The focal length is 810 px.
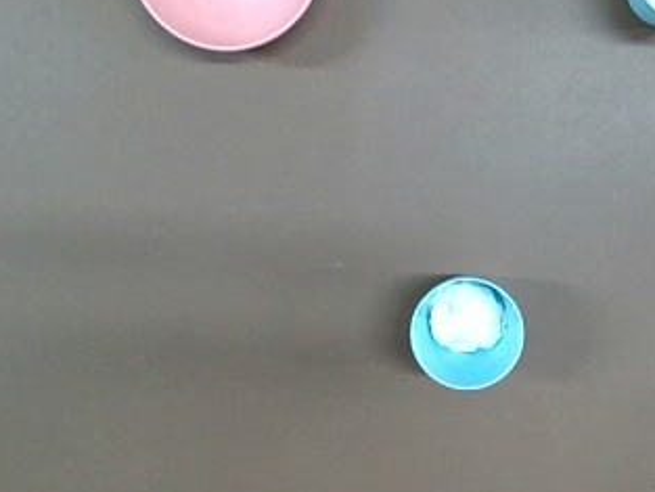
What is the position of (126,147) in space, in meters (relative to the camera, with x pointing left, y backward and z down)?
(0.149, -0.645, -0.075)

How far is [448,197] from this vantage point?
60.8cm

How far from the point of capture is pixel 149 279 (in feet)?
2.153

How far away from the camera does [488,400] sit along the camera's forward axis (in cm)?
62.3

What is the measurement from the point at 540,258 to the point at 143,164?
1.019 feet

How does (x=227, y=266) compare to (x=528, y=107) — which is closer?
(x=528, y=107)

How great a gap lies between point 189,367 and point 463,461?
0.743 ft

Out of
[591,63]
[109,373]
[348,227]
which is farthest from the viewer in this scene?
[109,373]

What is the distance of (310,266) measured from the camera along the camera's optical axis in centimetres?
63.3

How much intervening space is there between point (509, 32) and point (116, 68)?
0.296m

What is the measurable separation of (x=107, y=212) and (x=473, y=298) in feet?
0.943

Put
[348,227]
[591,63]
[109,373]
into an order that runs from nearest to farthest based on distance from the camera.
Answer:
[591,63], [348,227], [109,373]

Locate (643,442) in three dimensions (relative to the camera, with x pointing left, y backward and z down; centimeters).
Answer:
(-24.6, -60.6, 15.5)

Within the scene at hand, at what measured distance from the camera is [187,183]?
2.103ft

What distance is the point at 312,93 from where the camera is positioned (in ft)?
2.020

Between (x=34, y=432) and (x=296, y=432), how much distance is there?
0.681 feet

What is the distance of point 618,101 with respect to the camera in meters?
0.577

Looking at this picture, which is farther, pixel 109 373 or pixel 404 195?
pixel 109 373

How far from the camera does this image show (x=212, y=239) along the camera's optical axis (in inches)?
25.33

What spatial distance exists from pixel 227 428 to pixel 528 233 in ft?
0.922

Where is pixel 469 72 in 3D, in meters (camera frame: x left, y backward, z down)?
(-0.106, -0.593, -0.130)

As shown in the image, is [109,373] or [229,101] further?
[109,373]

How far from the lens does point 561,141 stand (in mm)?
588
